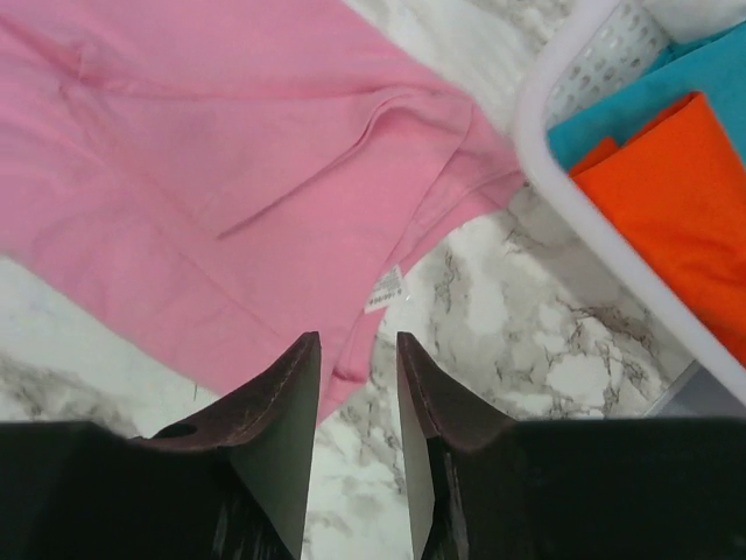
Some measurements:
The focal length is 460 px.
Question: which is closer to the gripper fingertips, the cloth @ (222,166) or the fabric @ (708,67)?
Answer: The cloth.

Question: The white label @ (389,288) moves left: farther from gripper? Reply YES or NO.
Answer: NO.

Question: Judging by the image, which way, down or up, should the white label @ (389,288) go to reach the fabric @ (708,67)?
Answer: Up.

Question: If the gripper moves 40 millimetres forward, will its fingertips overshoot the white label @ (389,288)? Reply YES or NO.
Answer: NO.

